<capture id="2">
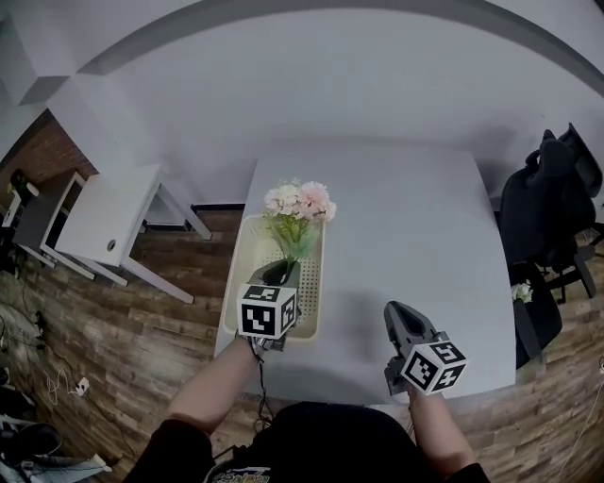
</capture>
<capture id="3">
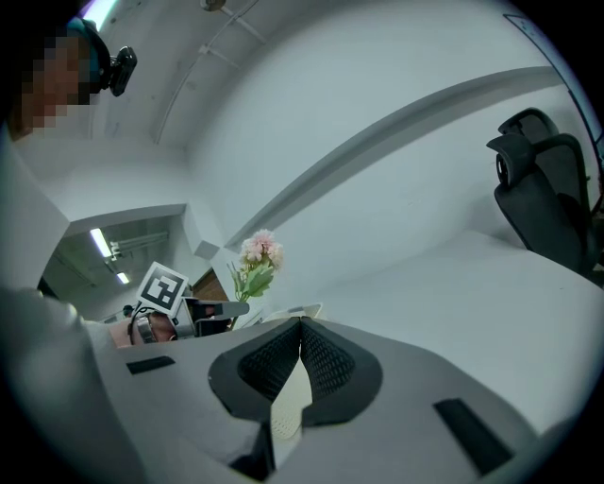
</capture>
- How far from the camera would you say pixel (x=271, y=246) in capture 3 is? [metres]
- Approx. 0.307 m
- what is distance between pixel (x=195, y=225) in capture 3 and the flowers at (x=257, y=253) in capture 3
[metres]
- Approx. 1.397 m
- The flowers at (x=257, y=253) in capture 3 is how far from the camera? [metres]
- Approx. 0.303 m
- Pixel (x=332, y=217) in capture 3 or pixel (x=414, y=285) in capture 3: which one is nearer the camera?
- Pixel (x=414, y=285) in capture 3
